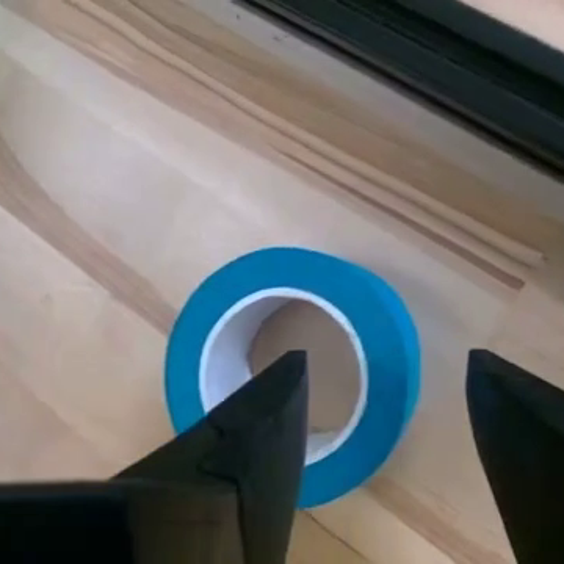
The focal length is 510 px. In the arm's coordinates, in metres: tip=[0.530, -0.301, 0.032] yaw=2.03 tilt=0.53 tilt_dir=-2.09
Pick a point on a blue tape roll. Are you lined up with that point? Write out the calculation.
Blue tape roll: at (387, 361)
Spot straight below the gripper: (401, 366)
Offset right in the image ≈ -0.003 m
Offset up in the image ≈ 0.001 m
Image right, in the arm's axes = (cos(yaw), sin(yaw)) = (cos(2.03), sin(2.03)) = (-0.443, 0.896)
Image up, in the arm's axes = (-sin(yaw), cos(yaw)) = (-0.896, -0.443)
Move = offset right × image right + offset up × image up = -0.003 × (-0.443, 0.896) + 0.001 × (-0.896, -0.443) = (0.000, -0.003) m
Goal = tip + move = (0.530, -0.301) + (0.000, -0.003) = (0.530, -0.304) m
Length of the move = √(0.000² + (-0.003)²) = 0.003 m
Lined up (within 0.02 m)? 0.003 < 0.02, so yes
